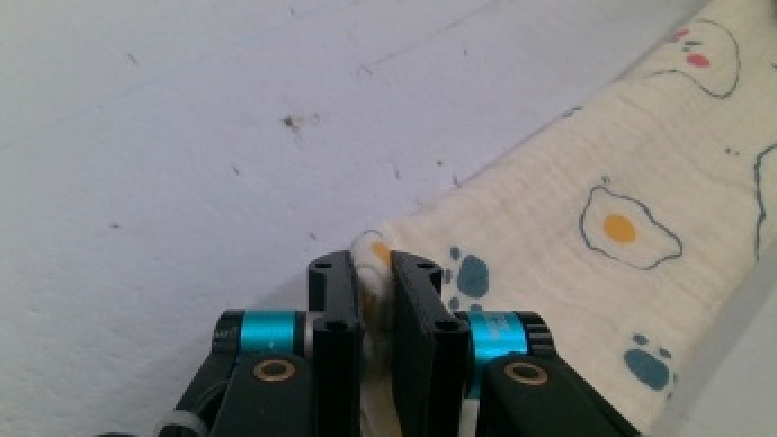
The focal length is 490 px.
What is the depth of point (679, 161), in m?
0.184
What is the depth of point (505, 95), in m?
0.190
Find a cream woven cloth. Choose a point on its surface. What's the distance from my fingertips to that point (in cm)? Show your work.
Where the fingertips would meet: pixel (364, 302), depth ≈ 11.4 cm
Cream woven cloth: pixel (609, 230), depth ≈ 16.6 cm
Ahead = object depth − fingertip depth = 16.6 − 11.4 = 5.2 cm
Right of the fingertips ≈ 8.8 cm
Down from the fingertips ≈ -2.1 cm
Distance = √(ahead² + right² + down²) = √(5.2² + 8.8² + (-2.1)²) = 10.4 cm
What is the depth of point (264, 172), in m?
0.152
